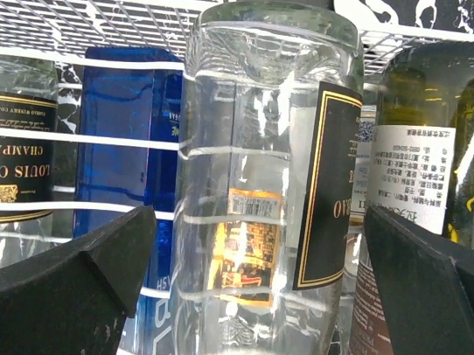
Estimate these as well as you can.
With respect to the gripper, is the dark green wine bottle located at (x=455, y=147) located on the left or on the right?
Right

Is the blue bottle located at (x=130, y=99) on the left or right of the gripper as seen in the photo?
Left

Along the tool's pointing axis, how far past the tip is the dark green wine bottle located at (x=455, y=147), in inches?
About 1.0 in

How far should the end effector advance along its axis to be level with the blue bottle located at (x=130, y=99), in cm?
About 10.9 cm

